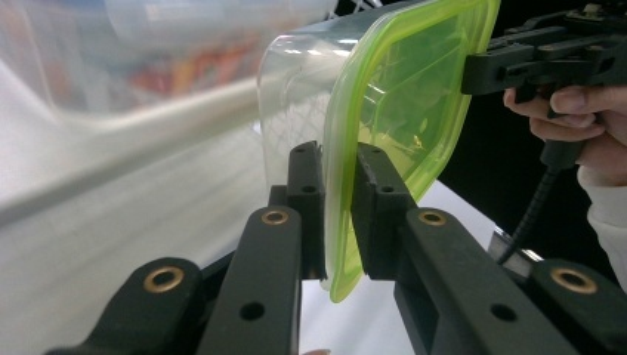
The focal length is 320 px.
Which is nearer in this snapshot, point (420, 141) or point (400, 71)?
point (400, 71)

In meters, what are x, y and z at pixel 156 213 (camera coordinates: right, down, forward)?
(-0.164, 0.039, 0.336)

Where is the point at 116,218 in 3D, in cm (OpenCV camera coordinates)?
(-19.5, 4.1, 31.7)

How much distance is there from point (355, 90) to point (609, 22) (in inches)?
8.11

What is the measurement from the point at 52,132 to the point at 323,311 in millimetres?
365

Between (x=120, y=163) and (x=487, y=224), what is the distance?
569mm

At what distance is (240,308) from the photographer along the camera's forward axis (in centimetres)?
5.1

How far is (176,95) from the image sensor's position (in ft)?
1.567

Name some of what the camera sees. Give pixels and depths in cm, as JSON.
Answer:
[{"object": "green lid", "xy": [402, 111], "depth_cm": 19.0}]

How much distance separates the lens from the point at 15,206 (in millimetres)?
291

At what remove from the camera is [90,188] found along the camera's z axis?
328 mm

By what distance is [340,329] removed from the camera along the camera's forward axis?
0.341m

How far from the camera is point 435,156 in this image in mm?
217

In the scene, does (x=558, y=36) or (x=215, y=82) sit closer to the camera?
(x=558, y=36)

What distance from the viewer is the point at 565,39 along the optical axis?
8.09 inches

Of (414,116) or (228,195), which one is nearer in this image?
(414,116)

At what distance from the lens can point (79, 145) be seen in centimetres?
36.1

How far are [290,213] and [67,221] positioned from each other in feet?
1.042
